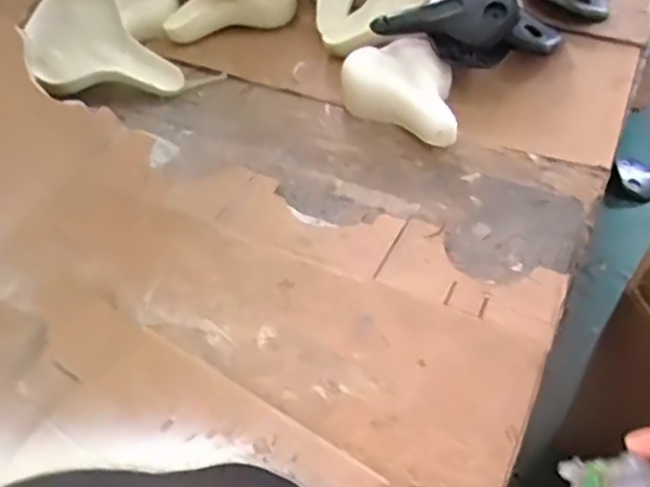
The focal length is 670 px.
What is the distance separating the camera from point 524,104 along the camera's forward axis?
3.873ft

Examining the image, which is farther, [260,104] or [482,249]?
[260,104]

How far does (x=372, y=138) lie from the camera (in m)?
1.134

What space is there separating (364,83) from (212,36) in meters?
0.374

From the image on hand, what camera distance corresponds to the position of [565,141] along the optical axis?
1142 millimetres

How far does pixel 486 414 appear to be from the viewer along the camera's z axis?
0.749 m

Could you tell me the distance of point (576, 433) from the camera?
1.331 metres

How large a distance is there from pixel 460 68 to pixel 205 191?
514 mm

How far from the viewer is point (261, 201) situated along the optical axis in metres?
0.994

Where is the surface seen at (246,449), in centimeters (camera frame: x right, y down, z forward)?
(-8.4, 22.3, 73.0)

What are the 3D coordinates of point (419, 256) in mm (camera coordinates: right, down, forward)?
(128, 18, 902)

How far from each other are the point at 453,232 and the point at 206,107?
1.703 ft

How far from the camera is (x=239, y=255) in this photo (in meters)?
0.927

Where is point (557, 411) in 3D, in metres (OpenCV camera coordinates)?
(0.638, 0.461, 1.789)

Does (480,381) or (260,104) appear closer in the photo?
(480,381)

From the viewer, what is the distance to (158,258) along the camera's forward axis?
926 millimetres

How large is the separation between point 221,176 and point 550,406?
121.9cm

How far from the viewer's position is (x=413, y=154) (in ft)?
3.569

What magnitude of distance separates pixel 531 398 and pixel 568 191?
15.23 inches

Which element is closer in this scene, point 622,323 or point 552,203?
point 552,203

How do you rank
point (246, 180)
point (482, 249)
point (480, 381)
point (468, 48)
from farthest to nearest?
point (468, 48) → point (246, 180) → point (482, 249) → point (480, 381)

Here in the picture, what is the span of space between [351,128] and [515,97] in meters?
0.302

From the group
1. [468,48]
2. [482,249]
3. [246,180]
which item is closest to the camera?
[482,249]
